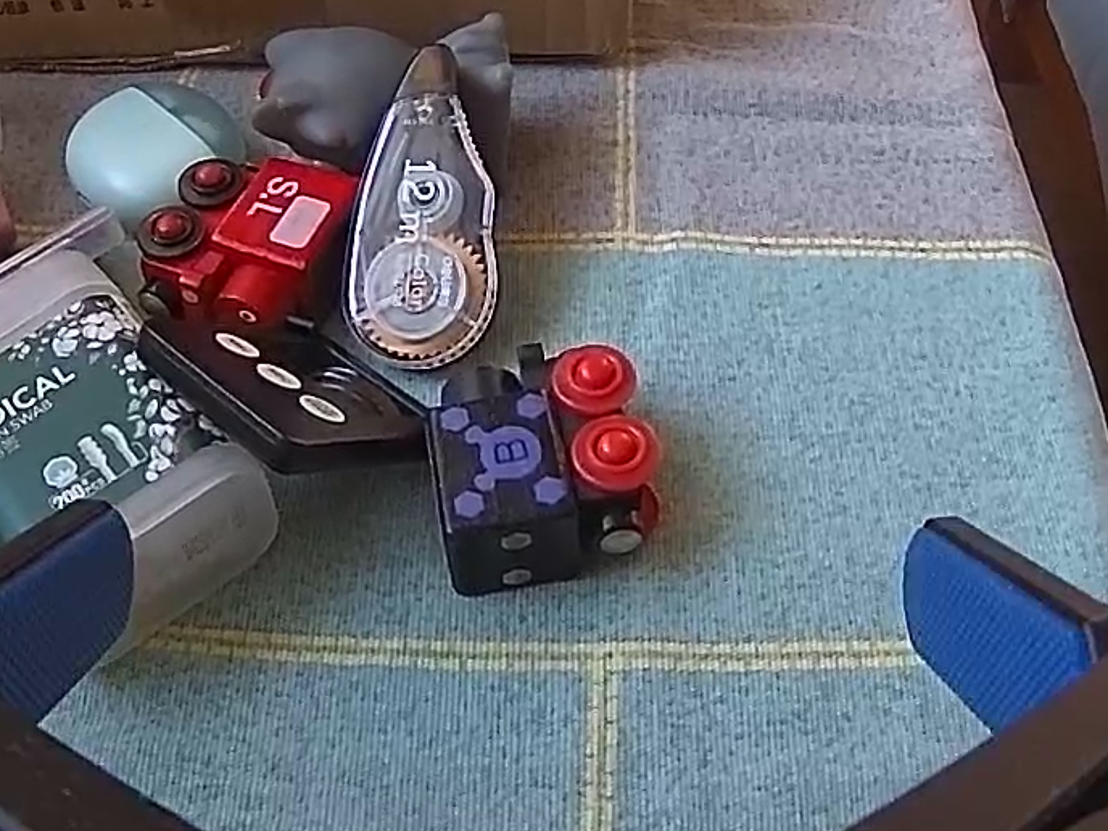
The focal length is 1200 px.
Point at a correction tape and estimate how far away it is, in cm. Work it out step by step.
Position in the image: (427, 234)
Edge pixels: (408, 373), (457, 66)
Apparent span = sqrt((457 - 408)**2 + (373 - 66)**2) = 311 px
Real span ~ 8.5 cm
Distance = focal length * real span / apparent span = 1200 * 8.5 / 311 = 32.8 cm
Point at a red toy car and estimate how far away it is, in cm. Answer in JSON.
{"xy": [258, 242], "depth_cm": 31.0}
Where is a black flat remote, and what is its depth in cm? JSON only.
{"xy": [282, 387], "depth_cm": 26.2}
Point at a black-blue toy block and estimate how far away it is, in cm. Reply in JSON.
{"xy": [540, 475], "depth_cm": 25.8}
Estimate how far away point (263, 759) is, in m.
0.24
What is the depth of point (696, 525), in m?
0.28
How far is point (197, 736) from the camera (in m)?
0.24
